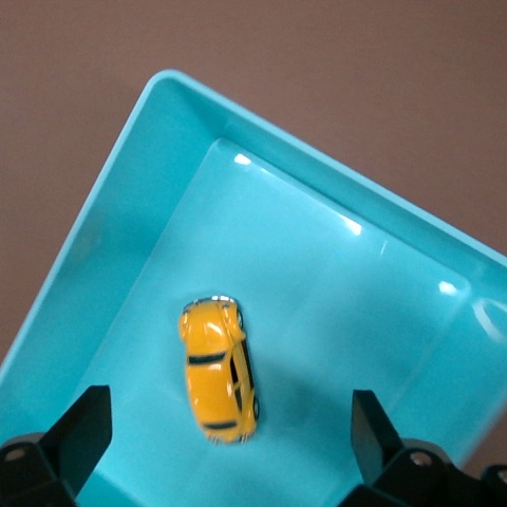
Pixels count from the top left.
Input: Sideways adjustment for the yellow beetle car near [220, 386]?
Output: Maybe 0.7 inches left.
Input: Please estimate how far the yellow beetle car near [220, 386] lies ahead of the gripper tips along its pointing axis.
Output: The yellow beetle car near [220, 386] is 4.8 inches ahead.
